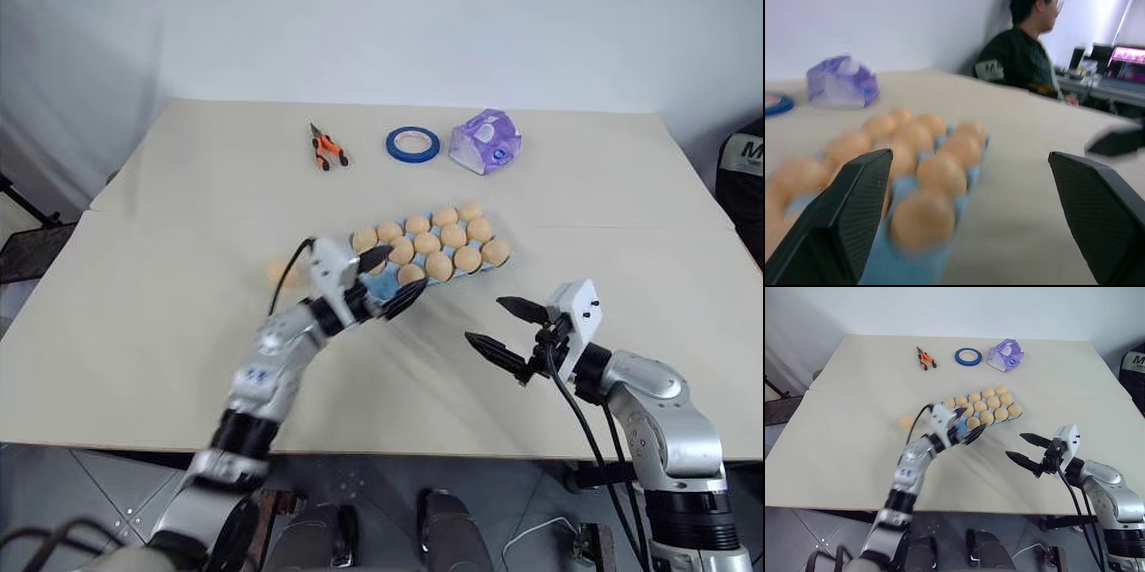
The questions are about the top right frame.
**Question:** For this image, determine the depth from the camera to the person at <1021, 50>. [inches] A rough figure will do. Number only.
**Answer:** 38

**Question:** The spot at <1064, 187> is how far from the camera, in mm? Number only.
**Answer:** 92

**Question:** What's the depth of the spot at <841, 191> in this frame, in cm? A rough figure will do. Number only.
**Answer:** 6

